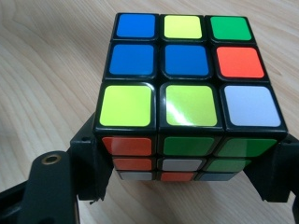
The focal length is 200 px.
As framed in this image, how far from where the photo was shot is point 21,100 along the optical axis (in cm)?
15.6

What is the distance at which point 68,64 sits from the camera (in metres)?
0.179

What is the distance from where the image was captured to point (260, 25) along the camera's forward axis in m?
0.222

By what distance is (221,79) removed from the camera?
0.060 metres

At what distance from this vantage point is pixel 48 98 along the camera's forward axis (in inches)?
6.20

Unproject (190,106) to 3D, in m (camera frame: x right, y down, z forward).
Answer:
(0.011, -0.002, 0.055)

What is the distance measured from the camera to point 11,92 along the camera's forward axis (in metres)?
0.160

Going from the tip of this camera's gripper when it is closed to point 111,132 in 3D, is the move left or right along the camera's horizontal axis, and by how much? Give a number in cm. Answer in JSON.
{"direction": "left", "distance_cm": 2.1}

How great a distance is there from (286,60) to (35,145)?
0.226m

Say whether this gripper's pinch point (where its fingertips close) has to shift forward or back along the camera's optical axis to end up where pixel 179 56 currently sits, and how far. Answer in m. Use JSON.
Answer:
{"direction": "back", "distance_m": 0.047}

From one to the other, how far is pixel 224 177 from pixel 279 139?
0.036 m

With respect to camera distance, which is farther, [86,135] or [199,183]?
[199,183]

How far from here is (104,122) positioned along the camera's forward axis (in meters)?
0.053

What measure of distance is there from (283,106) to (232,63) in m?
0.127

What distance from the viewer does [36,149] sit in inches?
5.29

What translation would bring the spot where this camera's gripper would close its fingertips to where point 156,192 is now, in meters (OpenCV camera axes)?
(-0.008, 0.041, 0.009)

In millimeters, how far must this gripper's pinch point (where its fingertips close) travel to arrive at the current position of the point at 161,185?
40

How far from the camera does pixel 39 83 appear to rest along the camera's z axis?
166mm

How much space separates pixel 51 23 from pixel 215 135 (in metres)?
0.221

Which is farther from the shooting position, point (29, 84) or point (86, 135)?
point (29, 84)

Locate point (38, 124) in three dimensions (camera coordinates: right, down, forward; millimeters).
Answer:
(-78, 9, 145)

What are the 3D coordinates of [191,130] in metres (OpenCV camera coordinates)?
(0.011, 0.005, 0.052)

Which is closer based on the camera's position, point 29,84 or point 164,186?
point 164,186

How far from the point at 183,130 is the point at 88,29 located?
193 millimetres

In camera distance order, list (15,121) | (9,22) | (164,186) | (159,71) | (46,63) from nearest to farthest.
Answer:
(159,71), (164,186), (15,121), (46,63), (9,22)

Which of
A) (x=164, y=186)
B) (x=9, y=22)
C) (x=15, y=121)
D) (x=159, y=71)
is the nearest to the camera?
(x=159, y=71)

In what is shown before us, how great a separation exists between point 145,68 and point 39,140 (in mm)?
110
